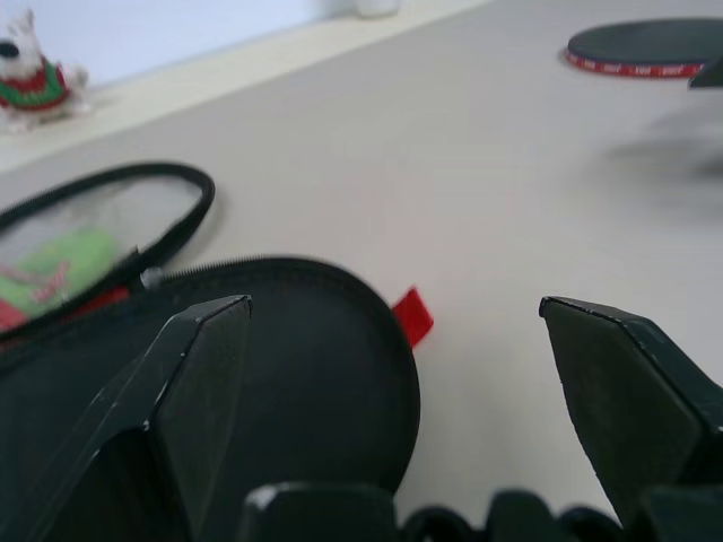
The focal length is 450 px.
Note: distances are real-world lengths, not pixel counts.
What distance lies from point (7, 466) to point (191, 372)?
0.16 metres

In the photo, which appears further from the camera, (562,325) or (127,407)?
(562,325)

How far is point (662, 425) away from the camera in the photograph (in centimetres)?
6.4

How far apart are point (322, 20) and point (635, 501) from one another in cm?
91.3

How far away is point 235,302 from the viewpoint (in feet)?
0.31

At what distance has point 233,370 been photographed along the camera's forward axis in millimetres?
89

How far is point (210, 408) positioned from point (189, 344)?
0.01 metres

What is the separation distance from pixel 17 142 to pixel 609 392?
2.311 feet

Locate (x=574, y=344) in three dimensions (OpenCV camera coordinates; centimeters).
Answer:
(4.3, 1.5, 9.1)

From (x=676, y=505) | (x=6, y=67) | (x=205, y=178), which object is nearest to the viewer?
(x=676, y=505)

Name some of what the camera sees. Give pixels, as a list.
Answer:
- case (289,373)

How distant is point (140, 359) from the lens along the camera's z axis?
0.221 feet

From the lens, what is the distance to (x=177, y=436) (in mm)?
63

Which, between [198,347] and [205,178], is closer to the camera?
[198,347]

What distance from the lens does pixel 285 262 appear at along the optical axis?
21.6cm

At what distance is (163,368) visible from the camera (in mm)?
65

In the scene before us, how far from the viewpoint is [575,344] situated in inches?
3.54

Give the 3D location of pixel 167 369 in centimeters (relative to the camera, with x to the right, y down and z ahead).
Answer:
(-2.8, 1.4, 6.5)
